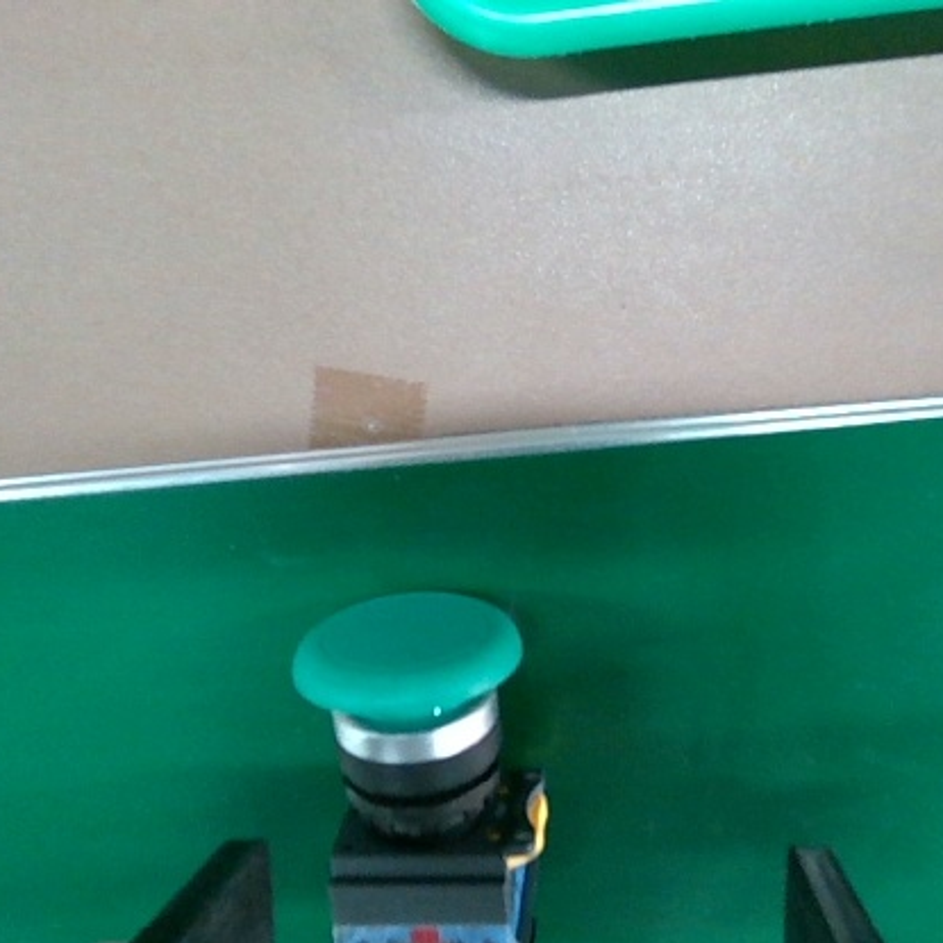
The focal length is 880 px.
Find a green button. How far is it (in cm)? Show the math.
Location: (403, 664)
Edges: (294, 663), (516, 663)
Apparent size = 516 - 294 = 222 px
Real size ≈ 3.8 cm
Depth = focal length × real size / apparent size = 880 × 3.8 / 222 = 15.1 cm
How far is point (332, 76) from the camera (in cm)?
20.8
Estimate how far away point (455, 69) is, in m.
0.206
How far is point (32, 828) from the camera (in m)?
0.182
